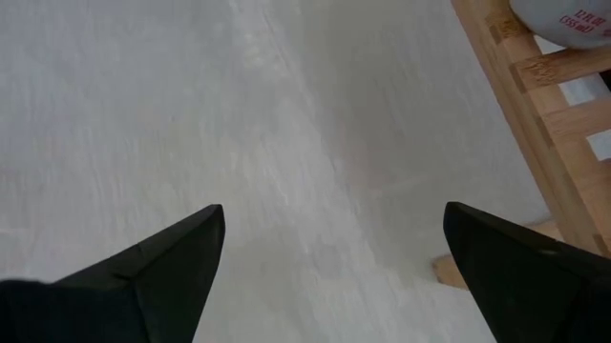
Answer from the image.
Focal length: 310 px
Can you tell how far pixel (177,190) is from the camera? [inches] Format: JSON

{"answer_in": 11.1}

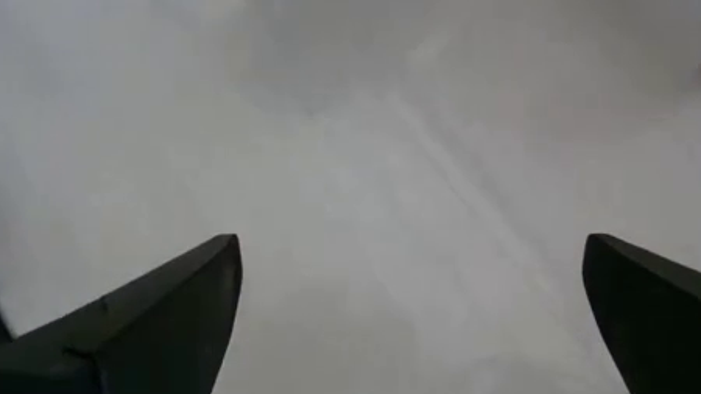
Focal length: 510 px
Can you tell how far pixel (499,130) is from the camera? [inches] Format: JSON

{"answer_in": 12.4}

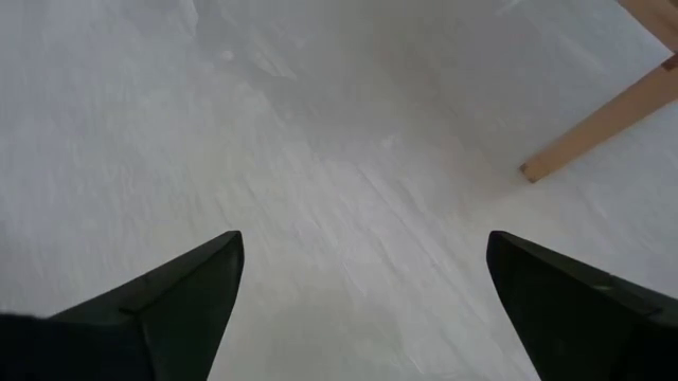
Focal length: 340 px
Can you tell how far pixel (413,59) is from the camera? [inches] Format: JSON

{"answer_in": 13.8}

